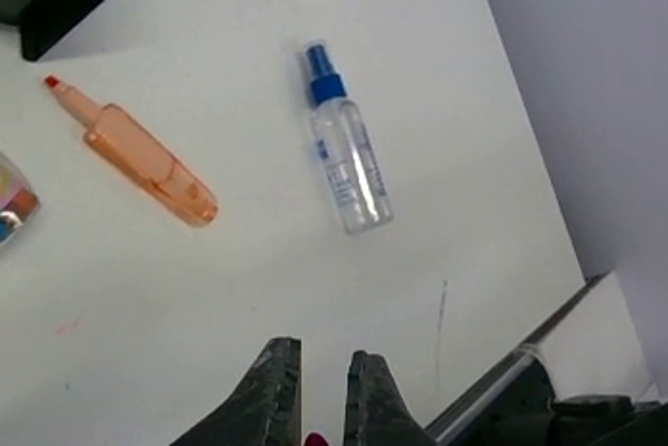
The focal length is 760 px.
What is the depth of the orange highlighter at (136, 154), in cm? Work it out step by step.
Actual size: about 11.1 cm
Endpoints: (52, 77), (209, 221)
Size in the image = sqrt((209 - 52)^2 + (221 - 77)^2) = 213 px
Depth = focal length * actual size / size in the image = 760 * 11.1 / 213 = 39.6 cm
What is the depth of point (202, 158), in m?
0.45
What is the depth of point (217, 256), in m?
0.45
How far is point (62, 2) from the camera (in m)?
0.35
